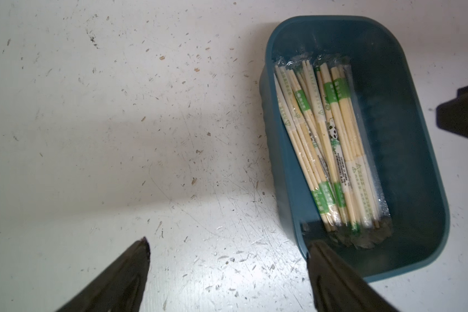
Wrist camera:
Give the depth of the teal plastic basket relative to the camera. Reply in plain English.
By my estimate, the teal plastic basket is 214 mm from the camera.
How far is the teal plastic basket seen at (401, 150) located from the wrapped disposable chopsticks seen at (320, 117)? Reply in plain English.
The real-world distance between the teal plastic basket seen at (401, 150) and the wrapped disposable chopsticks seen at (320, 117) is approximately 95 mm.
